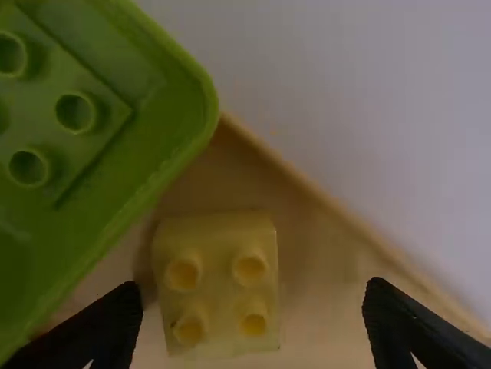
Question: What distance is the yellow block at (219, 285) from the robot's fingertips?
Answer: around 0.019 meters

